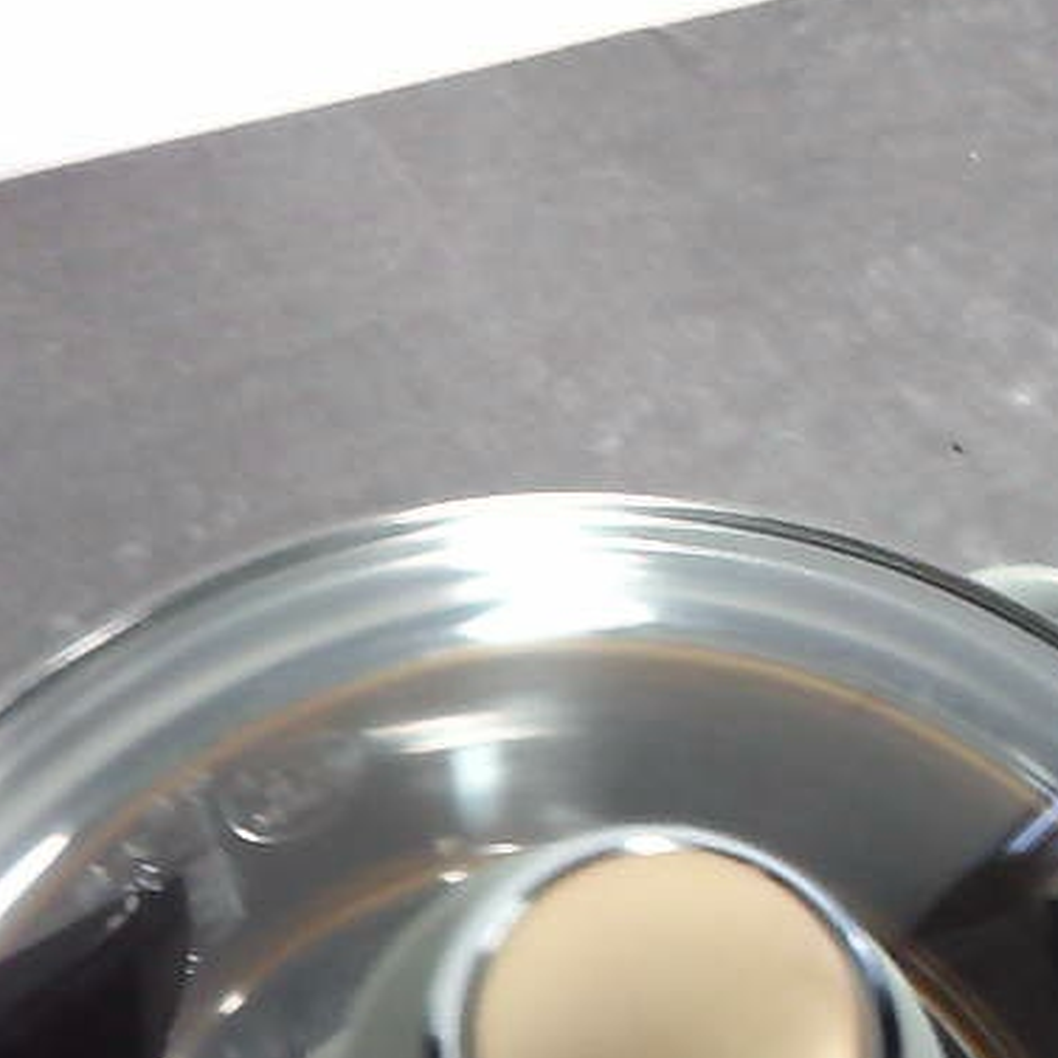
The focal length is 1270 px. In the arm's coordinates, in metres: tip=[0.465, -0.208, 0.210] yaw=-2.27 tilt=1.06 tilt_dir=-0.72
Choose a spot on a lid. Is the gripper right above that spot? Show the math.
Lid: at (412, 696)
Spot straight below the gripper: (621, 912)
Error right in the image ~ -0.035 m
Error up in the image ~ 0.078 m
Image right, in the arm's axes = (cos(yaw), sin(yaw)) = (cos(-2.27), sin(-2.27)) = (-0.644, -0.765)
Image up, in the arm's axes = (-sin(yaw), cos(yaw)) = (0.765, -0.644)
Move = error right * image right + error up * image up = -0.035 * (-0.644, -0.765) + 0.078 * (0.765, -0.644) = (0.082, -0.023) m
Goal = tip + move = (0.465, -0.208) + (0.082, -0.023) = (0.547, -0.231) m
Length of the move = sqrt(0.082**2 + (-0.023)**2) = 0.085 m
Lined up (within 0.02 m)? 0.085 >= 0.02, so no
